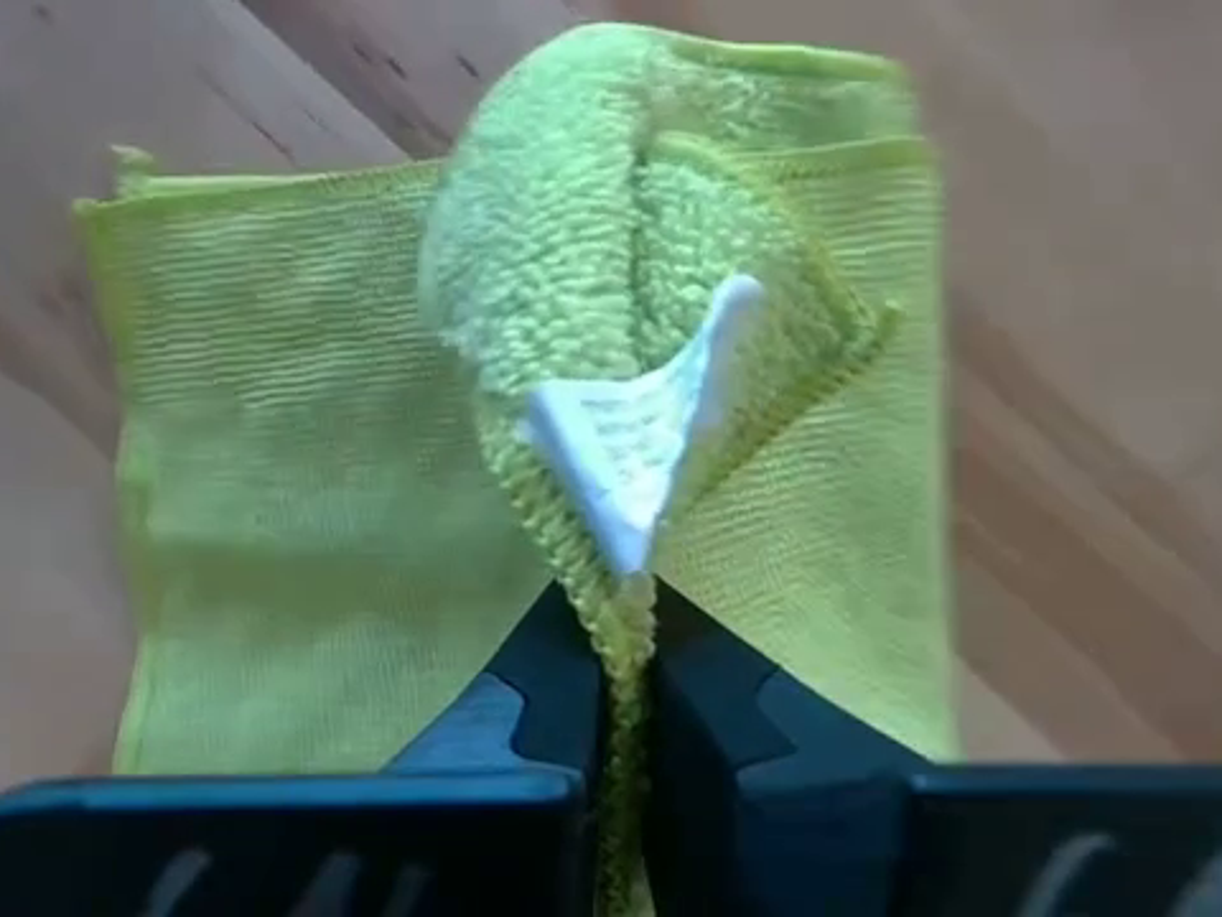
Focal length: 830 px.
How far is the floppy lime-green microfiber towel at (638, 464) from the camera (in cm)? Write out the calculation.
Physical size ≈ 17.9 cm
Opposite edges: (123, 498), (941, 445)
Size in pixels = sqrt((941 - 123)^2 + (498 - 445)^2) = 820 px
Depth = focal length * physical size / size in pixels = 830 * 17.9 / 820 = 18.1 cm
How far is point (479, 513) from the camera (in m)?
0.18
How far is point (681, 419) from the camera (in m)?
0.09
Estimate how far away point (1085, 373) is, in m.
0.17
